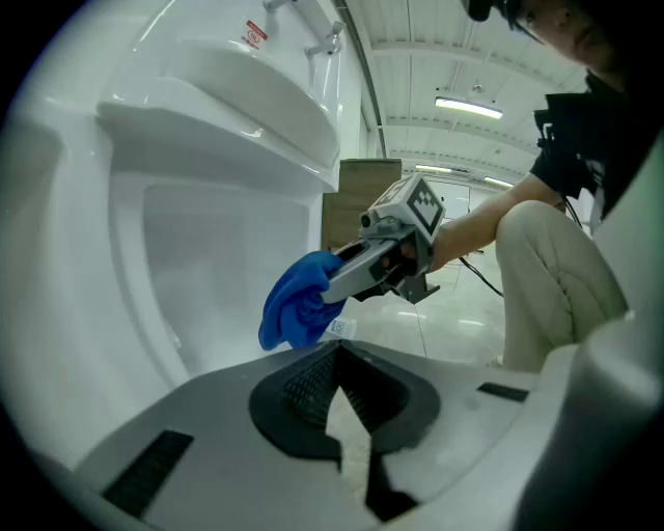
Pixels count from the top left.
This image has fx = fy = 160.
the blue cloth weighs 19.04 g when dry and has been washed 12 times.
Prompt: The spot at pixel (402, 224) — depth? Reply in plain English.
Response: I'd say 172 millimetres.

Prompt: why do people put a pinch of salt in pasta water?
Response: it seasons the pasta as it cooks so it doesn't taste bland.

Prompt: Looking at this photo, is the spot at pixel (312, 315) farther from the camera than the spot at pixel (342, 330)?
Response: no

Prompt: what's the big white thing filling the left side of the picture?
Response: it's a white bathroom fixture that looks like a urinal.

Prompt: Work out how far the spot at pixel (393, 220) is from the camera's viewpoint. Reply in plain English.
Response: That's 175 millimetres.

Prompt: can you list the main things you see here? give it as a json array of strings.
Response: ["white bathroom fixture", "blue cloth", "hand-held gripper", "person", "ceiling lights", "black and white marker"]

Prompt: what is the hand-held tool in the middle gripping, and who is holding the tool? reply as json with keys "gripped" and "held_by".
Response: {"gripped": "blue cloth", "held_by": "a person crouching on the right"}

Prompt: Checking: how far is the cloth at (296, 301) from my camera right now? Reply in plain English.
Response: It's roughly 145 millimetres from the lens.

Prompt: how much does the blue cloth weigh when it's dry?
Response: 19.04 g

